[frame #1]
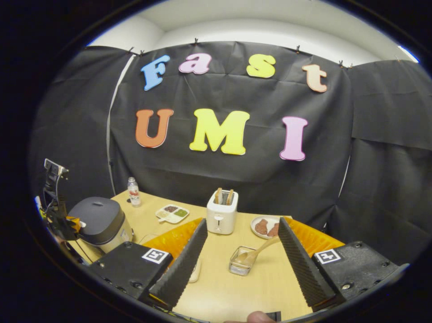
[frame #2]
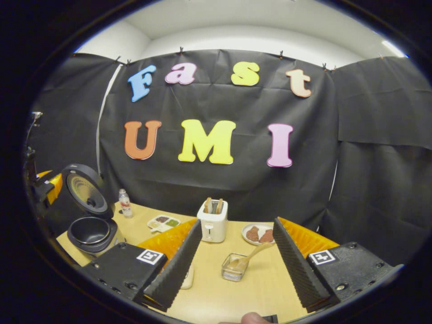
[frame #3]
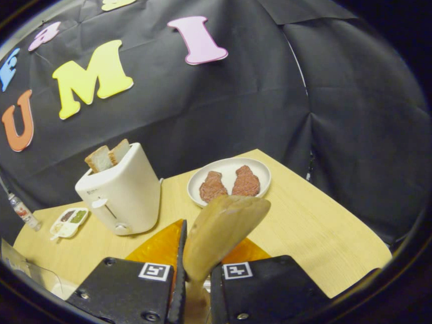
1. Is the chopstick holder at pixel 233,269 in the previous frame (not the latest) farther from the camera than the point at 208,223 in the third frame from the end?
no
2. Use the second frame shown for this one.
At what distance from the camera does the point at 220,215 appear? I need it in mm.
around 592 mm
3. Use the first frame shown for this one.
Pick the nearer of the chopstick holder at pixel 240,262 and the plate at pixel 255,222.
the chopstick holder
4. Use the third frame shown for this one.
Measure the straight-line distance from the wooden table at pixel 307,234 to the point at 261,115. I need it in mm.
around 547 mm
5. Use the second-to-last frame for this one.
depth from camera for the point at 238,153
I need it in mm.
around 907 mm
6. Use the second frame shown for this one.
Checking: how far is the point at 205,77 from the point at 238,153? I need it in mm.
around 687 mm
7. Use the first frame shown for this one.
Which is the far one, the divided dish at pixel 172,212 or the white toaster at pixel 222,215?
the divided dish
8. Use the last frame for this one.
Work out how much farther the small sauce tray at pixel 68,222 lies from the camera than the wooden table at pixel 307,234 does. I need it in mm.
around 98 mm
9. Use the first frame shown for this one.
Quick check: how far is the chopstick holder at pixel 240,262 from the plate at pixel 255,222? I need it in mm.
around 367 mm
